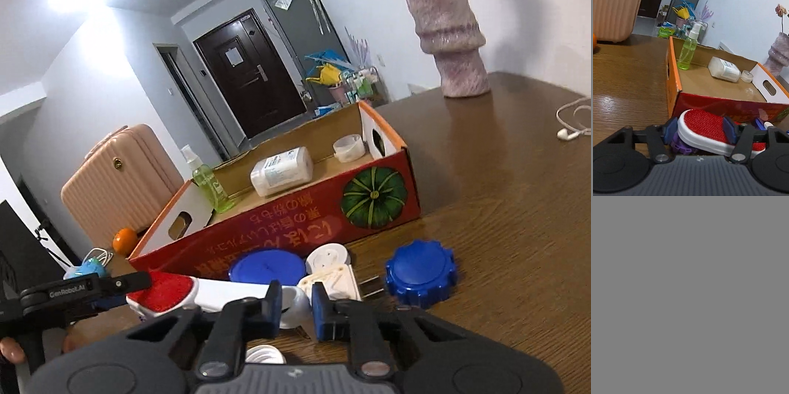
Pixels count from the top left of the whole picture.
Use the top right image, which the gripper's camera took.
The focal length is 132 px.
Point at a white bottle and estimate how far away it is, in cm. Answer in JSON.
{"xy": [724, 72], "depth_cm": 35.6}
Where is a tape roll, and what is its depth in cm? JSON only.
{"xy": [747, 76], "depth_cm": 42.7}
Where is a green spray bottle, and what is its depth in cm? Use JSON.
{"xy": [688, 49], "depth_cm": 31.5}
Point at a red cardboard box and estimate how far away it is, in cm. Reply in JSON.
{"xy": [729, 108], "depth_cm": 20.4}
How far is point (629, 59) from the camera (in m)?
0.300
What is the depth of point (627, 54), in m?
0.312
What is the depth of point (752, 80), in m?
0.452
